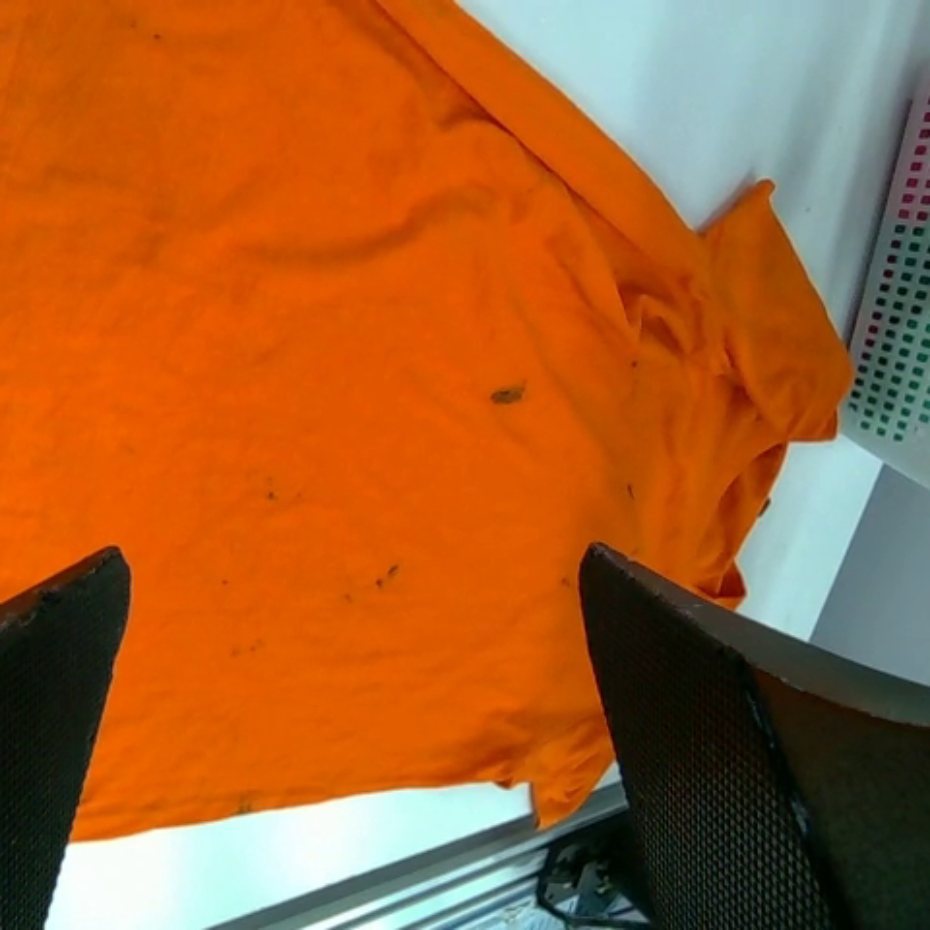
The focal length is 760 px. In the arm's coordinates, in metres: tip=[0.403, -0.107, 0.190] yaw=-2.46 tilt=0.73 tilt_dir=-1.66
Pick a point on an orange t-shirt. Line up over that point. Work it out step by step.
Orange t-shirt: at (276, 349)
Spot straight below the gripper: (124, 384)
Gap right in the picture ≈ 0.062 m
Gap up in the picture ≈ 0.004 m
Picture right, in the arm's axes = (cos(yaw), sin(yaw)) = (cos(-2.46), sin(-2.46)) = (-0.777, -0.630)
Picture up, in the arm's axes = (-sin(yaw), cos(yaw)) = (0.630, -0.777)
Move = gap right · picture right + gap up · picture up = 0.062 · (-0.777, -0.630) + 0.004 · (0.630, -0.777) = (-0.046, -0.042) m
Goal = tip + move = (0.403, -0.107) + (-0.046, -0.042) = (0.357, -0.149) m
Distance to move = √((-0.046)² + (-0.042)²) = 0.062 m
Already lined up (within 0.02 m)? 0.062 ≥ 0.02, so no
